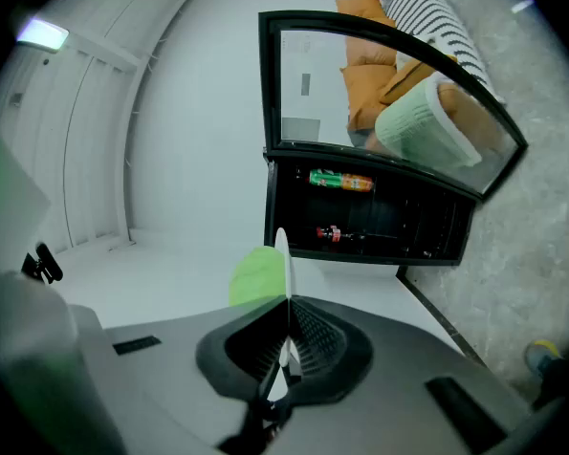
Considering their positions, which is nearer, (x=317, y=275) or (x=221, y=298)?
(x=221, y=298)

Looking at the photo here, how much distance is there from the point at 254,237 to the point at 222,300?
0.451 m

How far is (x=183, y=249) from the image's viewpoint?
105.7cm

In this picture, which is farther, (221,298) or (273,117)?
(221,298)

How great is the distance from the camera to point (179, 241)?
1.070 m

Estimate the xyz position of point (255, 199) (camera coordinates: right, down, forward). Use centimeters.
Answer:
(-18.5, -18.1, 90.9)

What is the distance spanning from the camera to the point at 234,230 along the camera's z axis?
3.221 ft

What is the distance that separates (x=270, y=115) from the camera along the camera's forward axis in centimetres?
30.2

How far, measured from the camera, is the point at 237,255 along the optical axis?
3.361 ft

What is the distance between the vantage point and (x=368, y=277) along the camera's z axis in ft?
2.796

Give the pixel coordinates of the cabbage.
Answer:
(256,273)

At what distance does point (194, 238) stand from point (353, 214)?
1.127m

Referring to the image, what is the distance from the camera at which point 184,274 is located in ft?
2.614

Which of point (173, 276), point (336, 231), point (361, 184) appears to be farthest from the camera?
point (173, 276)

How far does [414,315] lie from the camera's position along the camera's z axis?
0.521 metres

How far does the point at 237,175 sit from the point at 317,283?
2.764 ft

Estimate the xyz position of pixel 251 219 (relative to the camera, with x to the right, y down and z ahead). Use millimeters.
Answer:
(-223, -54, 946)

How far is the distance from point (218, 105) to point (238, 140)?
1.127 feet
